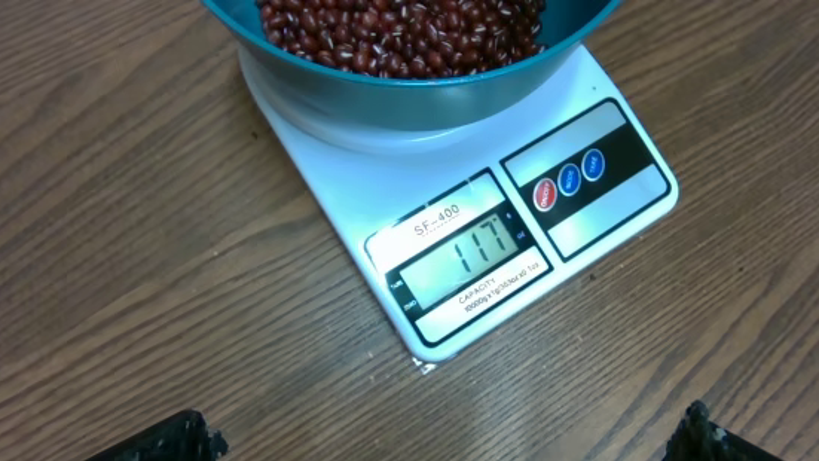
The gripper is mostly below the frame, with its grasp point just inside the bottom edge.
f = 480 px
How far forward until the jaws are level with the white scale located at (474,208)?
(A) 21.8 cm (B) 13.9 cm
B
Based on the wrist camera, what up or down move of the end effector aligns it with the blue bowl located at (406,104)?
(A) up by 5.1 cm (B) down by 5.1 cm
A
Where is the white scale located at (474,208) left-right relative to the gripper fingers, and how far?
right by 1.2 cm
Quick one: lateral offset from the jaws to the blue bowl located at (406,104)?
left by 1.3 cm
